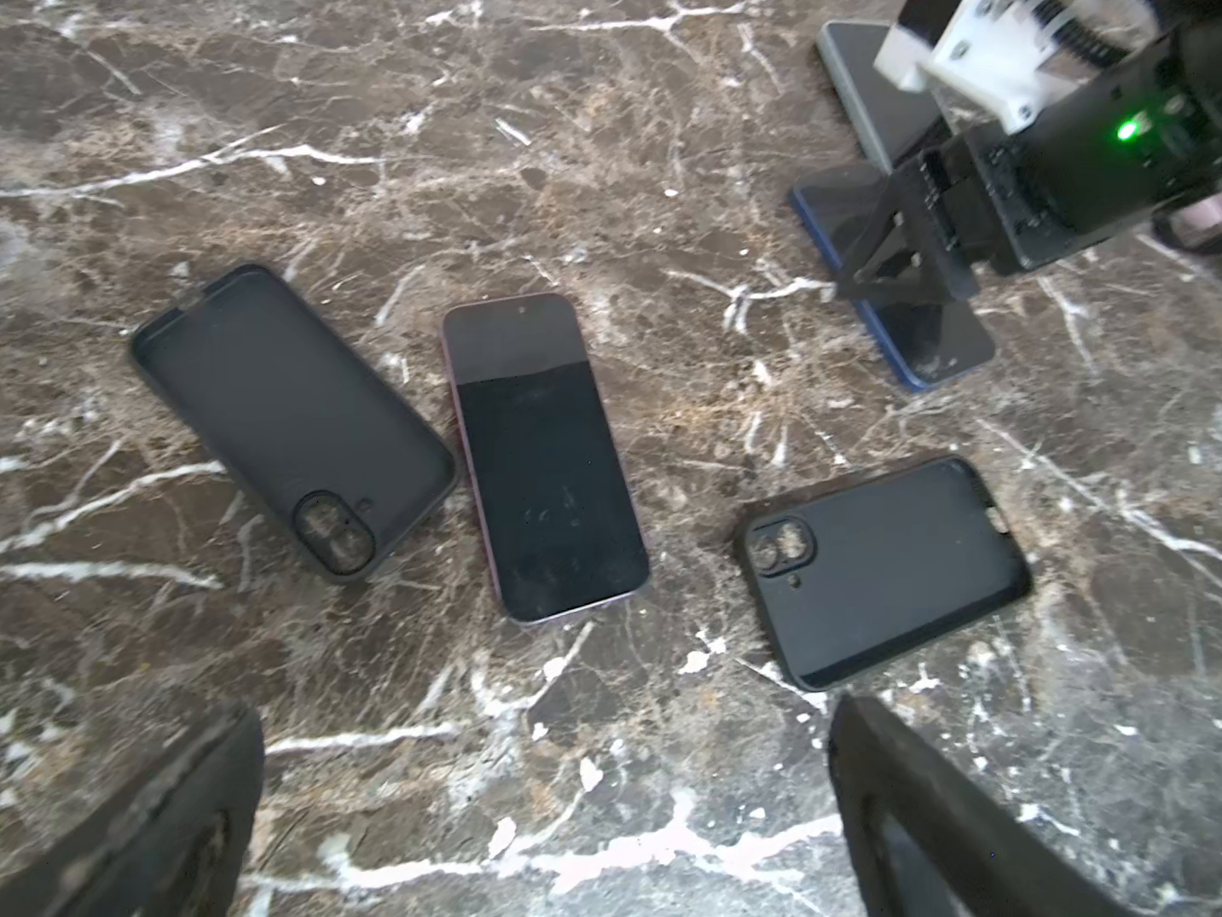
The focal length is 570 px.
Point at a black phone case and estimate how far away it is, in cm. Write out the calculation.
Location: (309, 426)
Edges: (196, 305), (404, 535)
Apparent span = sqrt((404 - 196)**2 + (535 - 305)**2) = 310 px
True span ~ 14.5 cm
Depth = focal length * true span / apparent span = 570 * 14.5 / 310 = 26.7 cm
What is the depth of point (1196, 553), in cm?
32.1
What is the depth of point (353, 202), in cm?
31.4
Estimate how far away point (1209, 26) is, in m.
0.201
